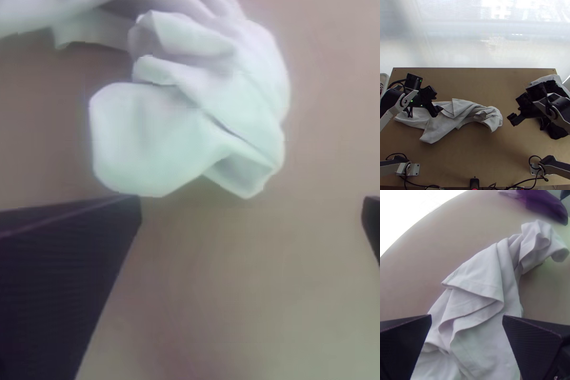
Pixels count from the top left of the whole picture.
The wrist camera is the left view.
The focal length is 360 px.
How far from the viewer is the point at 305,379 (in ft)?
0.93

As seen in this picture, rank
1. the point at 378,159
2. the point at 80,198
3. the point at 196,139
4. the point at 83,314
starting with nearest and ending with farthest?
1. the point at 83,314
2. the point at 196,139
3. the point at 378,159
4. the point at 80,198

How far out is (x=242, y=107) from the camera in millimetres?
206

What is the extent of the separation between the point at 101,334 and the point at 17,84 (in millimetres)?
283

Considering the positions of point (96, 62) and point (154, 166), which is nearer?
point (154, 166)

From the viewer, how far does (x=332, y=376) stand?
278 mm

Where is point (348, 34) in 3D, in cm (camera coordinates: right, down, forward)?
(14.1, -13.8, 28.2)

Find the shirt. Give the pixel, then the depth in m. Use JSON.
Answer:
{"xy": [192, 81], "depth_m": 0.198}

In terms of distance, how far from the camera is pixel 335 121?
28.5 cm

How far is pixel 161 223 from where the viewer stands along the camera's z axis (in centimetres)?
32.2

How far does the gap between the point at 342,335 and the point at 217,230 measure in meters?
0.14

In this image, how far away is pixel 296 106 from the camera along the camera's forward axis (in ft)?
0.96

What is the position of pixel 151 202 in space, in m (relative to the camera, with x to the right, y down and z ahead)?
(-0.034, 0.012, 0.326)

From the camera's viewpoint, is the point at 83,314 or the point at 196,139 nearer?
the point at 83,314

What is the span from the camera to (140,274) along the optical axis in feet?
1.07

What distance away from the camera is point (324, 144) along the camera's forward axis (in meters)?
0.29

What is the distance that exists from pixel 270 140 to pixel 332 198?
0.313 ft

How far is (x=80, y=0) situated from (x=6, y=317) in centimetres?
31.9
